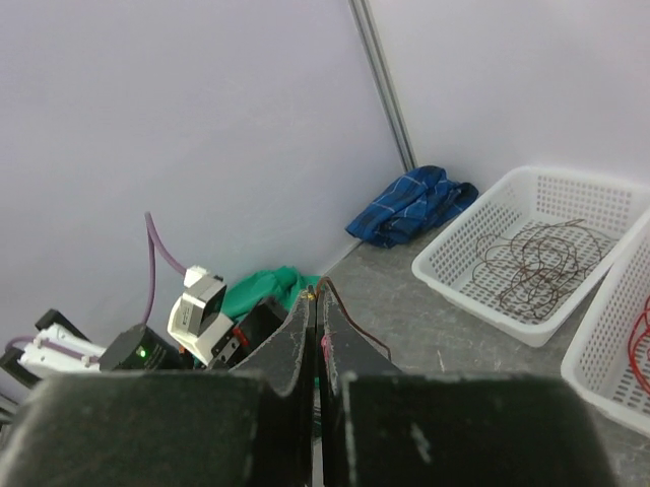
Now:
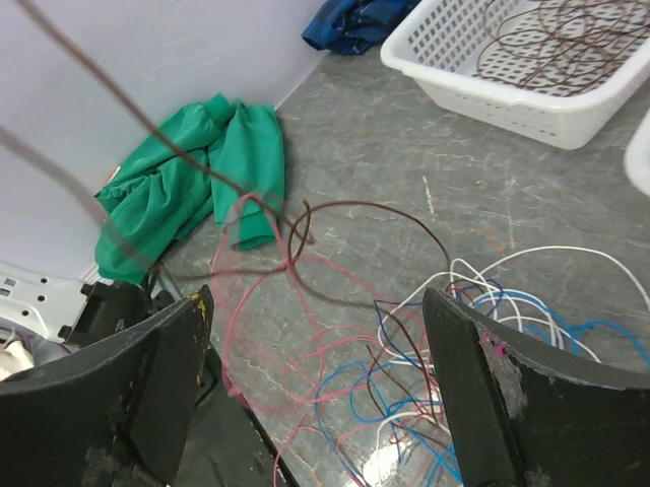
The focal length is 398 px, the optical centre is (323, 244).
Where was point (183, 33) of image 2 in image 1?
[266, 224]
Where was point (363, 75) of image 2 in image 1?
[390, 265]
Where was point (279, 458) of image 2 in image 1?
out of view
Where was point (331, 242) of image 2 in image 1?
hidden
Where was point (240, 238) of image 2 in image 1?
hidden
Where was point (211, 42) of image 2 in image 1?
[283, 229]
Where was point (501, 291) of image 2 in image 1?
hidden
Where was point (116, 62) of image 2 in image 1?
[219, 240]
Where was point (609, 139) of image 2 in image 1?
[559, 342]
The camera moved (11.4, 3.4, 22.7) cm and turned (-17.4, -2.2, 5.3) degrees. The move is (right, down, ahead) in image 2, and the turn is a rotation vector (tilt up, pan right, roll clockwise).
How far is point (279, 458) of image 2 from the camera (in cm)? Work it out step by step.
Match in image 1: out of view, so can't triangulate
Estimated depth ~ 39.6 cm
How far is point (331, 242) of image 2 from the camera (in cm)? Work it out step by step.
Match in image 1: hidden, so can't triangulate
Estimated depth ~ 49.6 cm
